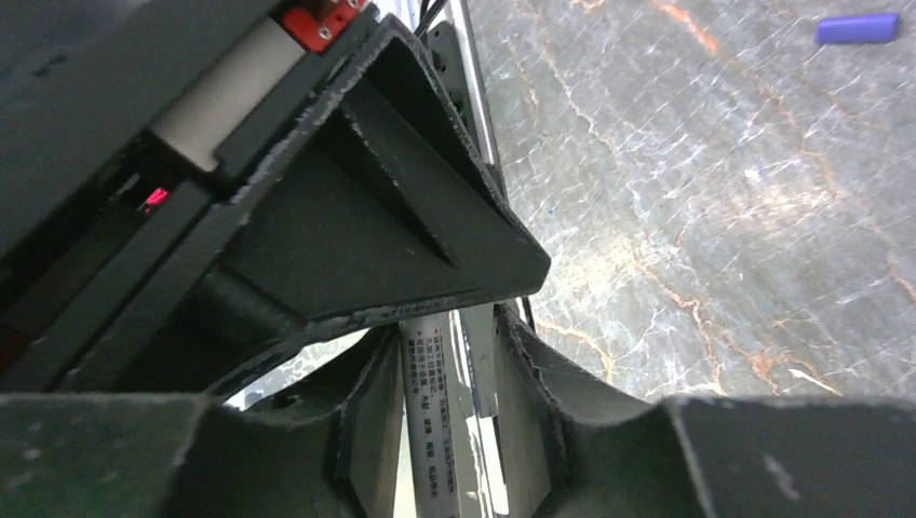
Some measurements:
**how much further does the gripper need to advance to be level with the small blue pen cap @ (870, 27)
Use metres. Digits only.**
0.154

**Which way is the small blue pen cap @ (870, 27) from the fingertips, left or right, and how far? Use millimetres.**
right by 207

